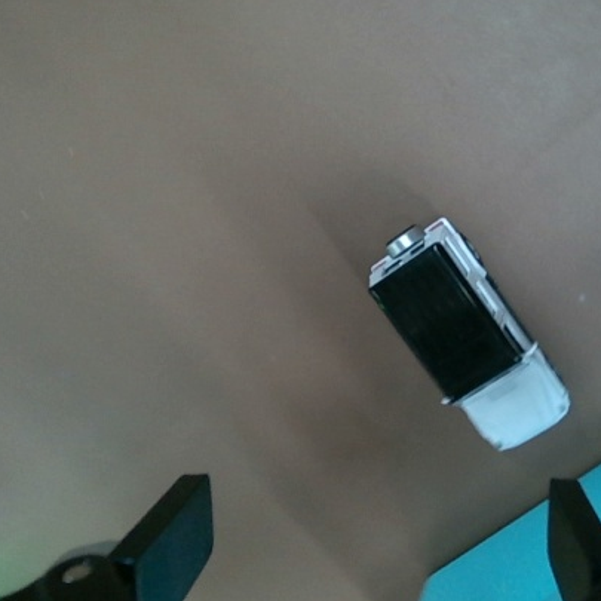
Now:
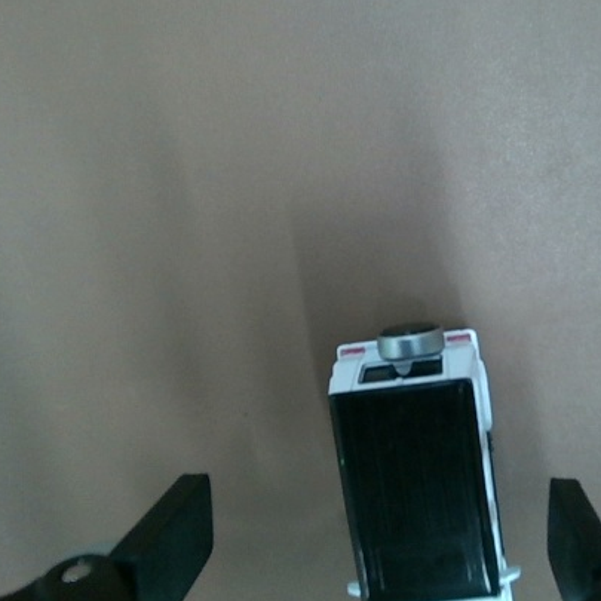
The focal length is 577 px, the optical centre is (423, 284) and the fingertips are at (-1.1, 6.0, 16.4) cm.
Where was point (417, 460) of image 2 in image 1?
[434, 302]
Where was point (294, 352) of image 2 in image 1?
[349, 284]
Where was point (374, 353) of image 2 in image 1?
[389, 259]
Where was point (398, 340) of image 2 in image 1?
[395, 242]
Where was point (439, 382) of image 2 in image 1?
[422, 252]
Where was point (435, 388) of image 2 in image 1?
[420, 256]
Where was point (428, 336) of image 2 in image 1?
[411, 231]
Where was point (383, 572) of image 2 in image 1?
[449, 376]
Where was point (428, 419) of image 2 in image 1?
[426, 275]
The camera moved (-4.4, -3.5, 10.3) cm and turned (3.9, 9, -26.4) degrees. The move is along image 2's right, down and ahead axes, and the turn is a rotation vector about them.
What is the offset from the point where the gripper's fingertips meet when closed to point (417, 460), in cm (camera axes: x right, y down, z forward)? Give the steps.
Same point in image 1: (434, 302)
Lens distortion: small
Corrected for the turn = (434, 302) rotated by (-3.9, -9, 26.4) degrees = (328, 323)
Parallax in y = 323 − 460 = -137 px
Pixels from centre = 323 − 284 = 39 px
Depth = (focal length × move down − pixels from centre × move ahead) ÷ parallax = (577 × (-3.5) − 39 × 10.3) ÷ (-137) = (-2019.5 − 401.7) ÷ (-137) = -2421.2 ÷ (-137) = 17.7 cm
Right of the camera = (x − centre x) × depth ÷ focal length = (417 − 423) × 17.7 ÷ 577 = -0.2 cm
Down from the camera = (y − centre y) × depth ÷ focal length = (460 − 284) × 17.7 ÷ 577 = 5.4 cm
Offset = (right, down, depth) − fingertips = (-0.2, 5.4, 17.7) − (-1.1, 6.0, 16.4) = (0.9, -0.6, 1.3) cm
Would closing now pinch that exact spot? maybe
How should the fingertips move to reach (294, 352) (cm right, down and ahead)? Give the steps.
Same point in image 1: (349, 284)
Lens distortion: small
Corrected for the turn = (349, 284) rotated by (-3.9, -9, 26.4) degrees = (256, 268)
Parallax in y = 268 − 352 = -84 px
Pixels from centre = 268 − 284 = -16 px
Depth = (focal length × move down − pixels from centre × move ahead) ÷ parallax = (577 × (-3.5) − (-16) × 10.3) ÷ (-84) = (-2019.5 − (-164.8)) ÷ (-84) = -1854.7 ÷ (-84) = 22.1 cm
Right of the camera = (x − centre x) × depth ÷ focal length = (294 − 423) × 22.1 ÷ 577 = -4.9 cm
Down from the camera = (y − centre y) × depth ÷ focal length = (352 − 284) × 22.1 ÷ 577 = 2.6 cm
Offset = (right, down, depth) − fingertips = (-4.9, 2.6, 22.1) − (-1.1, 6.0, 16.4) = (-3.8, -3.4, 5.7) cm
Would closing now pinch that exact spot? no
